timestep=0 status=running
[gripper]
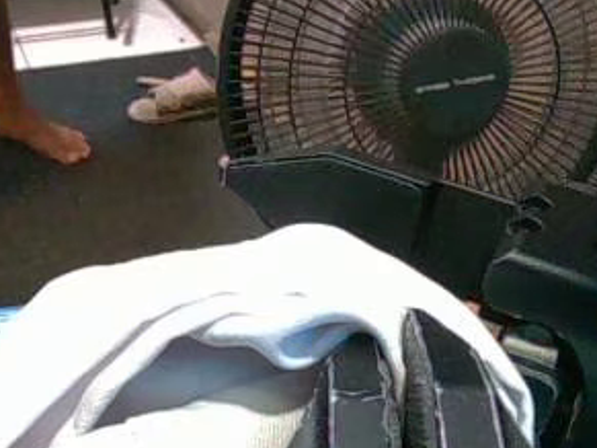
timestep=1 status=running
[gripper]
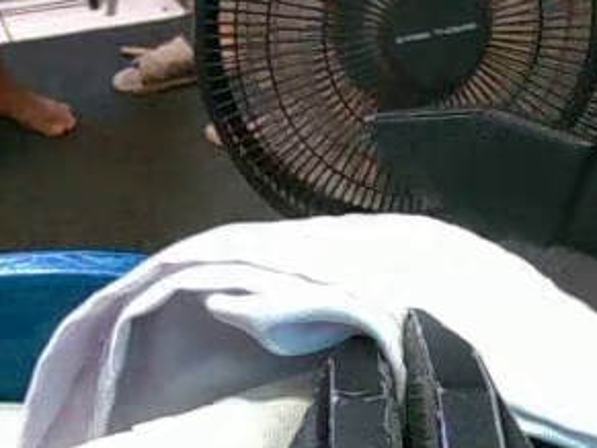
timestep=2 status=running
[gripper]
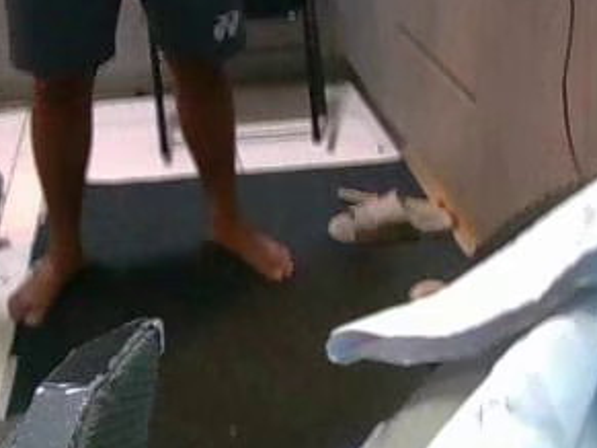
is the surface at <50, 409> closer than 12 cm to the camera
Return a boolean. true
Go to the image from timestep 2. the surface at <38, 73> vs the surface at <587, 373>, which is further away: Between the surface at <38, 73> and the surface at <587, 373>, the greater distance from the camera belongs to the surface at <38, 73>.
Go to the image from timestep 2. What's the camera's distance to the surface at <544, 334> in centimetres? The camera sees the surface at <544, 334> at a depth of 15.0 cm.
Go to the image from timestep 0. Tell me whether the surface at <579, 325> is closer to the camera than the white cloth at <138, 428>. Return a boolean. false
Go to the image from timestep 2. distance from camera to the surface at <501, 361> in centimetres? The surface at <501, 361> has a depth from the camera of 15.3 cm.
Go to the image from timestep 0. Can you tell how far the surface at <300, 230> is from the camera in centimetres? The distance from the camera to the surface at <300, 230> is 12.0 cm.
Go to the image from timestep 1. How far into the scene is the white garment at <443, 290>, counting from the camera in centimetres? From the lens, the white garment at <443, 290> is about 11.7 cm away.
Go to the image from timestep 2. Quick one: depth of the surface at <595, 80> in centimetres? The picture puts the surface at <595, 80> at a depth of 112.8 cm.
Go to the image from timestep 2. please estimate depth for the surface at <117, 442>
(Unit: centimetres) In camera coordinates, the surface at <117, 442> has a depth of 9.2 cm.
